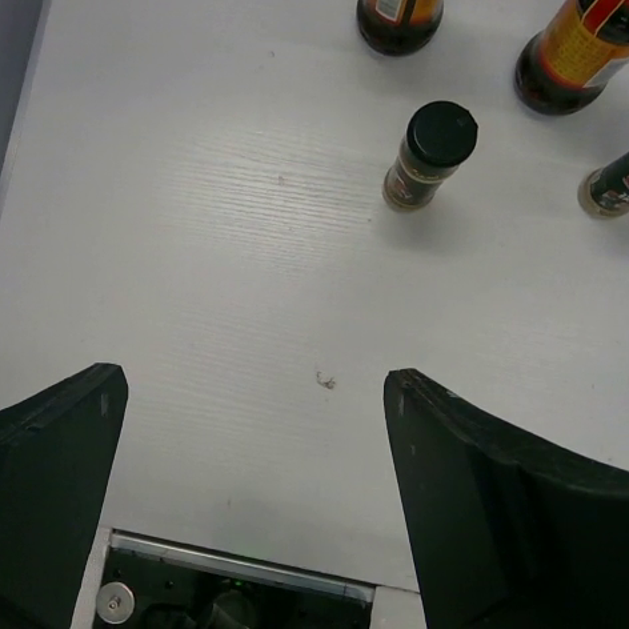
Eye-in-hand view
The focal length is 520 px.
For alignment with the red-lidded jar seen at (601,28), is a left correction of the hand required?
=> No.
